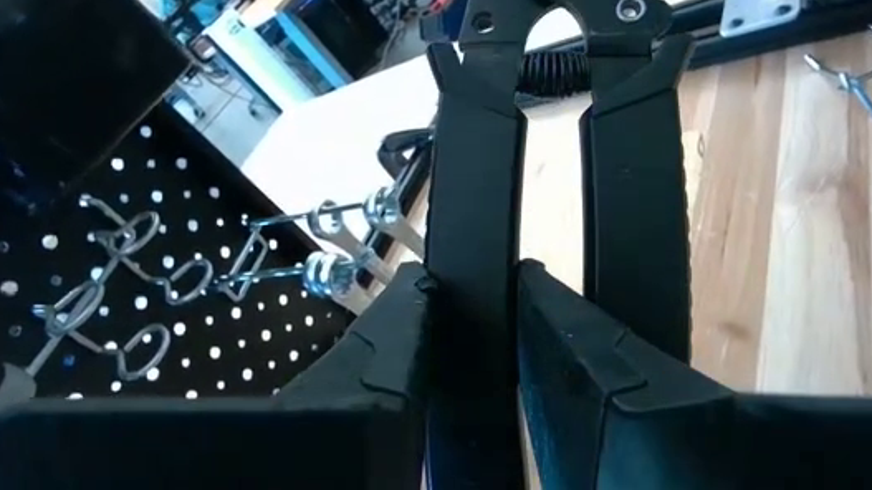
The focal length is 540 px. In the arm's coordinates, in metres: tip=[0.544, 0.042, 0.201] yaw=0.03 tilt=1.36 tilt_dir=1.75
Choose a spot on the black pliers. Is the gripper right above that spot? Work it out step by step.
Black pliers: at (637, 192)
Going straight down, the gripper lands at: (479, 289)
Error right in the picture ≈ 0.036 m
Error up in the picture ≈ -0.003 m
Picture right, in the arm's axes = (cos(yaw), sin(yaw)) = (cos(0.03), sin(0.03)) = (1.000, 0.030)
Picture up, in the arm's axes = (-sin(yaw), cos(yaw)) = (-0.030, 1.000)
Move = error right · picture right + error up · picture up = 0.036 · (1.000, 0.030) + (-0.003) · (-0.030, 1.000) = (0.036, -0.002) m
Goal = tip + move = (0.544, 0.042) + (0.036, -0.002) = (0.580, 0.040) m
Length of the move = √(0.036² + (-0.002)²) = 0.036 m
Lined up (within 0.02 m)? 0.036 ≥ 0.02, so no
